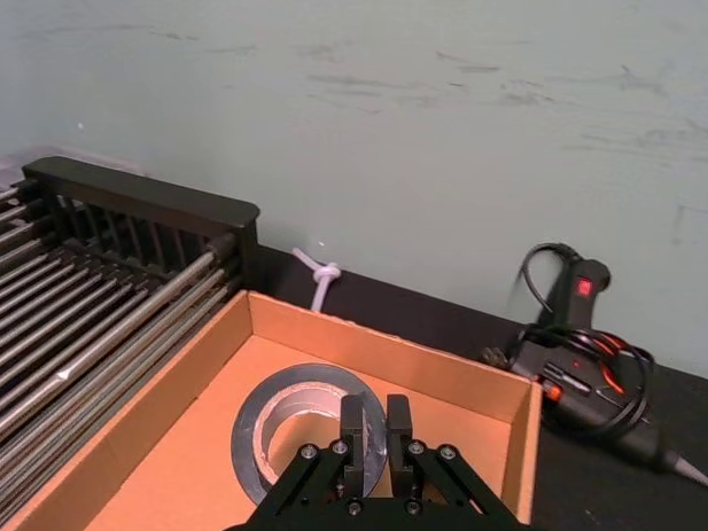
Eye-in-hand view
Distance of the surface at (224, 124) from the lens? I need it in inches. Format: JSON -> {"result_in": 15.5}
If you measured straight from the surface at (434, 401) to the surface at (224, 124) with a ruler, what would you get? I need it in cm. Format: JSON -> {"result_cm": 28.6}
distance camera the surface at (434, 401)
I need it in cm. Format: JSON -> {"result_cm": 28.9}
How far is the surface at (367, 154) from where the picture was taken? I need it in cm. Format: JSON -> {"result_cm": 34.6}
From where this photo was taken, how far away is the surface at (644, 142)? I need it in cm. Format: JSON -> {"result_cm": 26.3}
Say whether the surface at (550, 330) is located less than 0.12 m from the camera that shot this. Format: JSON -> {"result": false}
